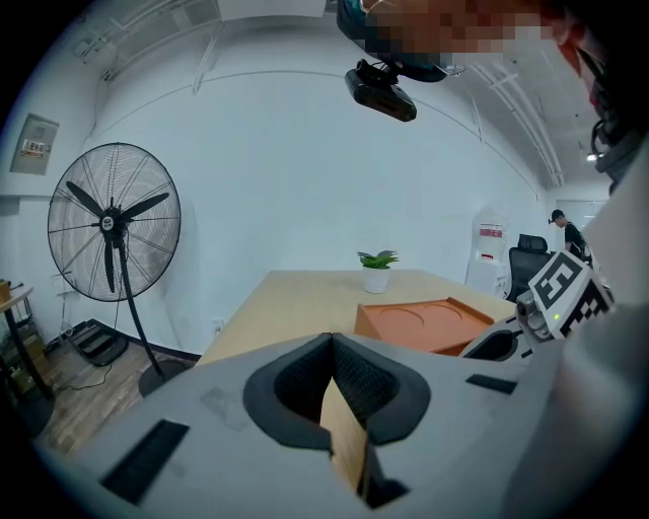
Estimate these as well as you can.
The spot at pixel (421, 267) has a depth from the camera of 0.979 m.
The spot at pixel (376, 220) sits 0.869 m from the camera.
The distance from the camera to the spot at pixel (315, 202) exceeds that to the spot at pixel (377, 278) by 0.267 m.
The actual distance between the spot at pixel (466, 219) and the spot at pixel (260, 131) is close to 1.623 m.
